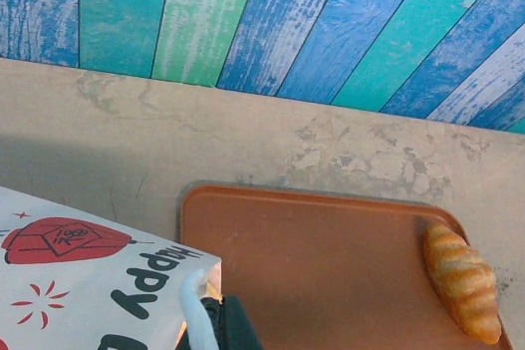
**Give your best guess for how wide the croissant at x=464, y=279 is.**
Somewhere near 63 mm.

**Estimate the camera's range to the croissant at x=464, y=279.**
It's about 430 mm away.

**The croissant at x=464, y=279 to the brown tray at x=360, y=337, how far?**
It comes to 141 mm.

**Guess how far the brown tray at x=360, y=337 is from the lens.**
About 401 mm.

